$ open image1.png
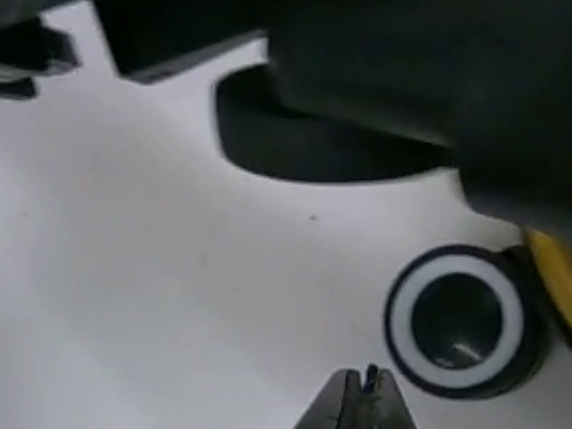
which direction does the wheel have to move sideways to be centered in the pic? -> Left.
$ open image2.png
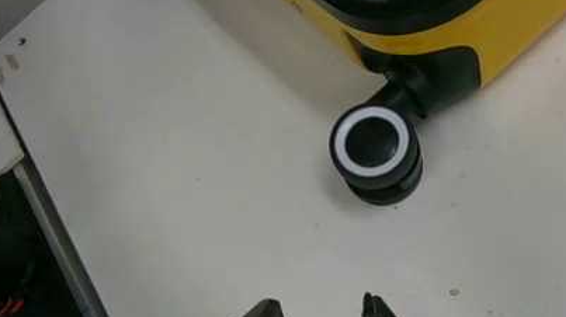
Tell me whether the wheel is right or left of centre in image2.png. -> Right.
